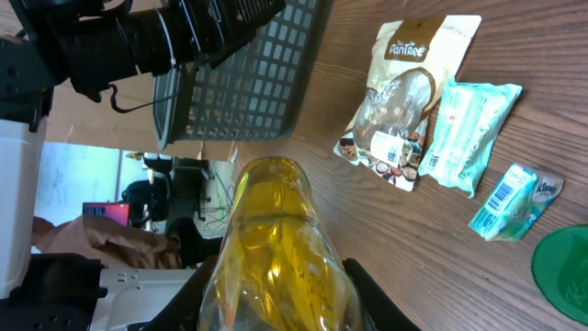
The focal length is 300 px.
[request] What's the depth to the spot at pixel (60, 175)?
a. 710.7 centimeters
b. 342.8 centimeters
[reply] b
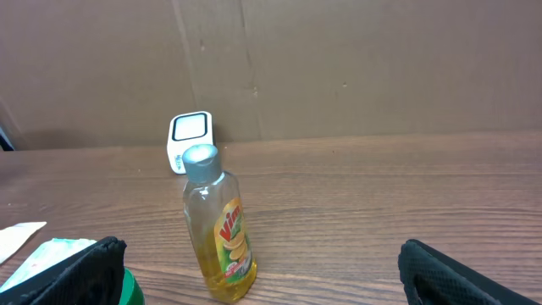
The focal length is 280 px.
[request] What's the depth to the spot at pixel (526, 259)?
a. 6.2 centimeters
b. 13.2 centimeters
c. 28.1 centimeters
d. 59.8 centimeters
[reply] c
